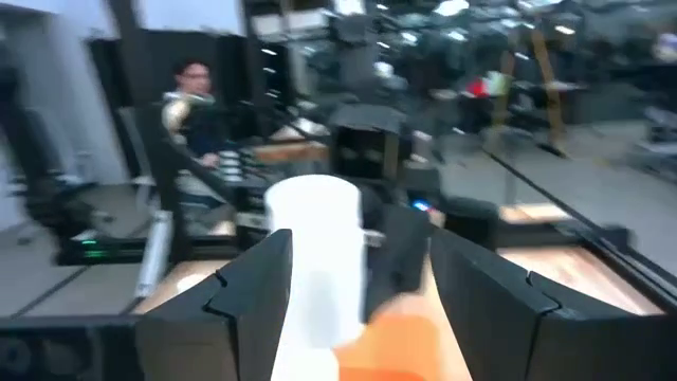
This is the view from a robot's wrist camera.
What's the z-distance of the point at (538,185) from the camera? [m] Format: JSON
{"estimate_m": 3.00}
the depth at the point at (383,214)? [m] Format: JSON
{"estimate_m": 0.22}
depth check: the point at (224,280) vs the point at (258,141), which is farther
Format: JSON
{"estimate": "point at (258,141)"}
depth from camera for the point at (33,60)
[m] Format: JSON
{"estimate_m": 3.51}
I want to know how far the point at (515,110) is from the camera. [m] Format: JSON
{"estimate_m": 4.04}
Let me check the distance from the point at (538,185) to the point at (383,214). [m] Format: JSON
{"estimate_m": 3.29}
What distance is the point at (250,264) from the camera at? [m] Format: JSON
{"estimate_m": 0.08}
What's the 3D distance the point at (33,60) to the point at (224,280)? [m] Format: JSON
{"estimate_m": 4.81}
